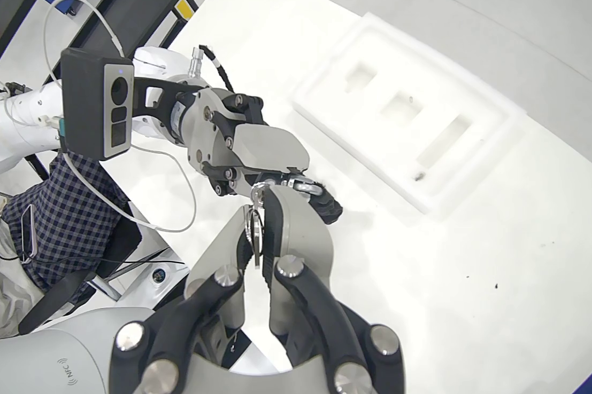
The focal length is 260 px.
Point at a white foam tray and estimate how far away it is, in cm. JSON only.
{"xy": [446, 92], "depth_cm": 39.6}
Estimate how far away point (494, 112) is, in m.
0.372
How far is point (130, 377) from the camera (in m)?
0.061
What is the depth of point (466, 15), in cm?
96.7
